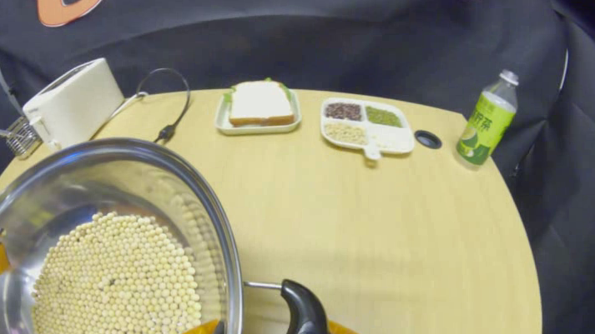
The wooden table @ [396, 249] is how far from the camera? 11.7 in
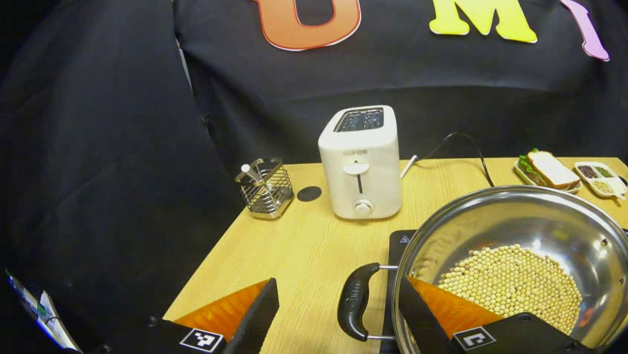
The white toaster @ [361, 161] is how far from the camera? 12.4 in
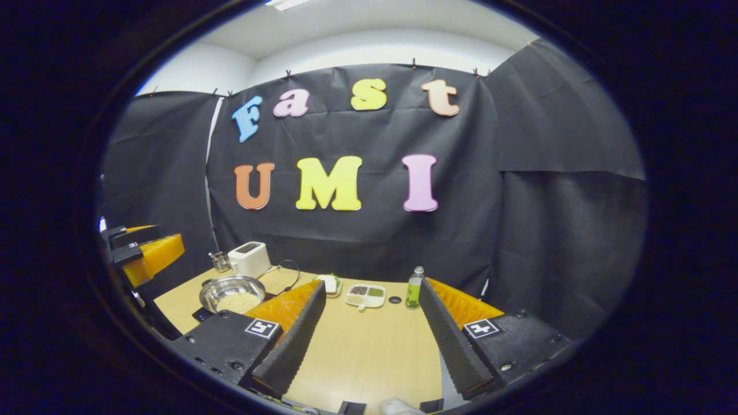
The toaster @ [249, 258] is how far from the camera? 29.1 in
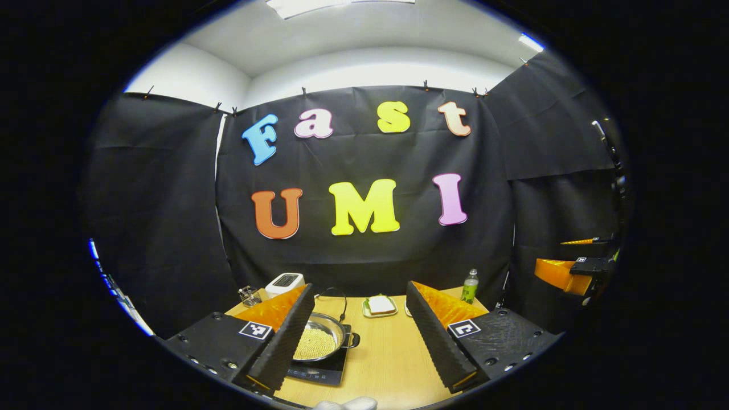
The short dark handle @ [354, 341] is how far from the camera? 16.7 in
